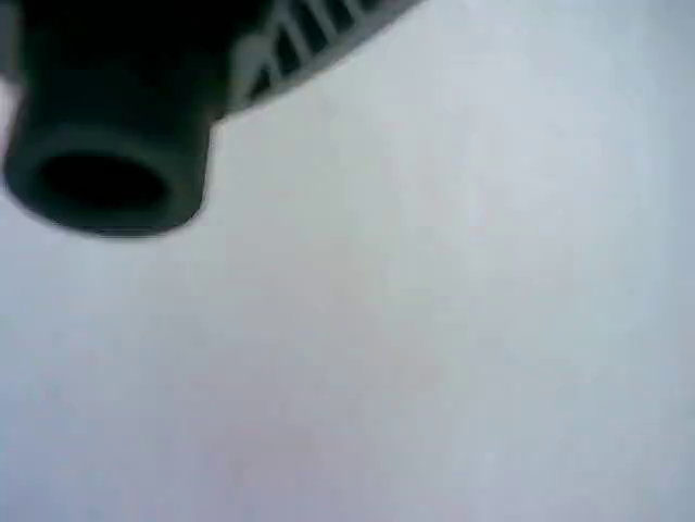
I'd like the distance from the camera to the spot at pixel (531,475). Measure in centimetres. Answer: Maybe 21.8 cm.
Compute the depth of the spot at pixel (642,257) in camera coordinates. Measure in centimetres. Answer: I'd estimate 19.9 cm.
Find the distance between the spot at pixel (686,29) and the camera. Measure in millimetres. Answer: 187 mm, roughly.
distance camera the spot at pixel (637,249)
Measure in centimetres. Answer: Maybe 19.9 cm.
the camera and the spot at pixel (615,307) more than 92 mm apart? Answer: Yes
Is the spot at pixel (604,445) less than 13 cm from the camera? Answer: No
